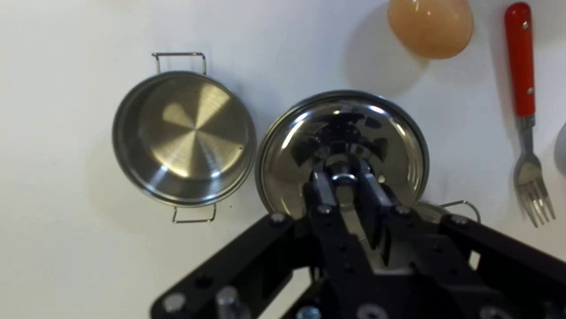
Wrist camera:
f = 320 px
Estimate depth: the red-handled fork. Reply in plain English. Not visible? Then just say 'none'. 24.0 centimetres, roughly.
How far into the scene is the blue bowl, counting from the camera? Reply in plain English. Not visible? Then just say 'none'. none
Can the camera see the low two-handled silver bowl right now? Yes
Any lid in view? Yes
